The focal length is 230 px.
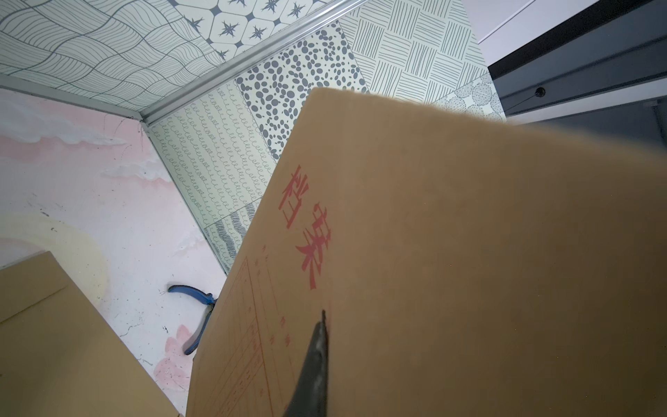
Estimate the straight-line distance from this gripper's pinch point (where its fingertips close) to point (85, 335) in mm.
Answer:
403

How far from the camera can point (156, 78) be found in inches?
22.02

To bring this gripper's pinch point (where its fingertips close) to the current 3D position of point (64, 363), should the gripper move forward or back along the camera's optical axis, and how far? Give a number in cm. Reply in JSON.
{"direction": "forward", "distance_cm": 18.4}

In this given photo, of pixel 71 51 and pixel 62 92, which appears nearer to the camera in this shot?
pixel 71 51

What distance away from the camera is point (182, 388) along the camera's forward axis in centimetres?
40.3

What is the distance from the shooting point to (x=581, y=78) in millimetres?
2046

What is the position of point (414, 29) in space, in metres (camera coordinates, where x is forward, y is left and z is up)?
(0.673, -0.247, 0.467)

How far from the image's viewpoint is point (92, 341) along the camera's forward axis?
314 millimetres

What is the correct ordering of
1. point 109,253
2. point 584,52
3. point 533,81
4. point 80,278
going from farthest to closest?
point 533,81 → point 584,52 → point 109,253 → point 80,278

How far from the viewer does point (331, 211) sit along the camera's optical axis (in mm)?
101

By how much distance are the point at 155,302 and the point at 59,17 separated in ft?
1.432

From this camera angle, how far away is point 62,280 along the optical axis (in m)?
0.312

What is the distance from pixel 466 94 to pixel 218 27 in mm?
676

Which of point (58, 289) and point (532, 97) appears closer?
point (58, 289)

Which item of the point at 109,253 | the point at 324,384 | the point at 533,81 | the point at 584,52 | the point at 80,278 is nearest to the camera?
the point at 324,384

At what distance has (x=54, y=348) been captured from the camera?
0.277 metres

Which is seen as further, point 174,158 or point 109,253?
point 174,158

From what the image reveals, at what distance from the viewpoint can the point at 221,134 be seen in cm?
70.2

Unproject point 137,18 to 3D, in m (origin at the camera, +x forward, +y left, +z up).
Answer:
(0.399, 0.328, 0.295)

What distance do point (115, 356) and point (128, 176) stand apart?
328mm

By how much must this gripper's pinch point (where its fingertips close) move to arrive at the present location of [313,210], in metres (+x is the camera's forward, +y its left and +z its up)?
(0.018, 0.008, 0.047)

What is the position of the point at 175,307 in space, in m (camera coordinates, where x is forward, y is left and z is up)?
(0.462, 0.303, -0.194)

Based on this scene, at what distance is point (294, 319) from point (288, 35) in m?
0.738

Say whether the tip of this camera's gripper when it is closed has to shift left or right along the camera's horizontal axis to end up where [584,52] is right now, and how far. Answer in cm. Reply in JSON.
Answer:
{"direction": "right", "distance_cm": 206.6}

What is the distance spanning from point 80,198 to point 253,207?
0.388 metres

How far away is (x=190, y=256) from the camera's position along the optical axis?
568 mm

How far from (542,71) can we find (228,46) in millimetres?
2939
